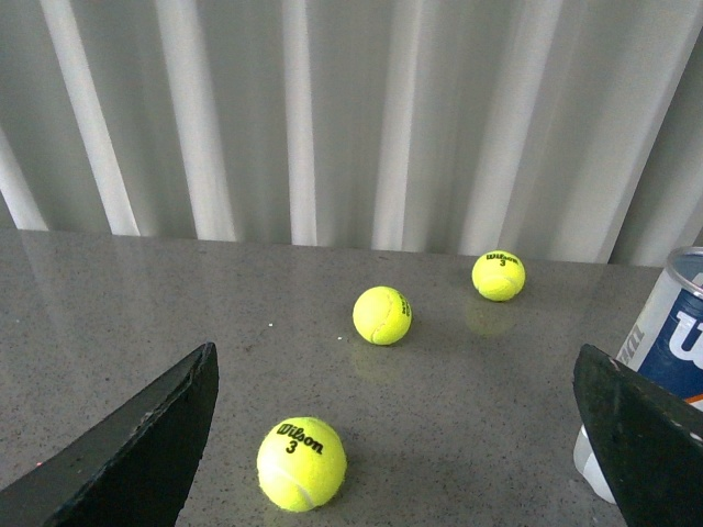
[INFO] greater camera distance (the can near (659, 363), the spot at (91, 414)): the spot at (91, 414)
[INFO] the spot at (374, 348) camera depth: 504 mm
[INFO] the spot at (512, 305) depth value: 598 mm
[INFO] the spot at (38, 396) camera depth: 417 mm
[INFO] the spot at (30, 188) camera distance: 678 mm
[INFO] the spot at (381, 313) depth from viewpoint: 478 mm
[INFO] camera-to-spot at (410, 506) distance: 346 mm
